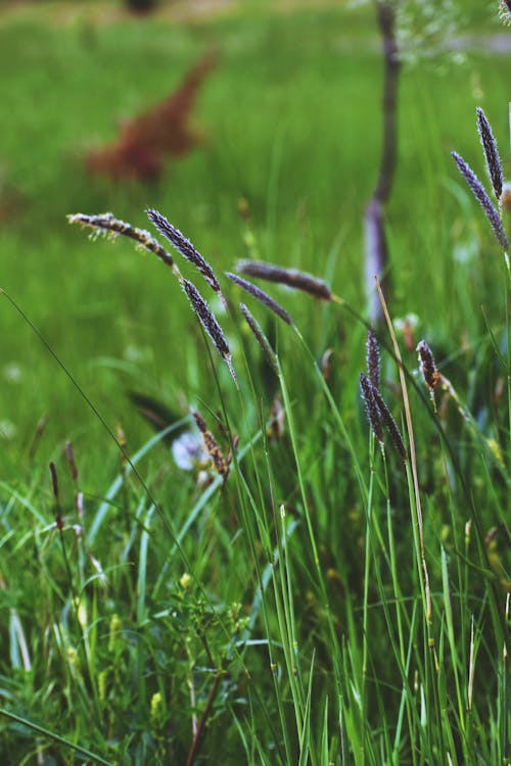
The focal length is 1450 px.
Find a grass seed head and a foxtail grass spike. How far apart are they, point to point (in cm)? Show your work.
Grass seed head: at (208, 323), depth ≈ 66.1 cm
Foxtail grass spike: at (125, 231), depth ≈ 63.5 cm
Offset in the image plane ≈ 5.3 cm
Depth offset = 66.1 − 63.5 = 2.6 cm
Total distance = √(offset in the image plane² + depth offset²) = √(5.3² + 2.6²) = 5.9 cm
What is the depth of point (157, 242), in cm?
65.7
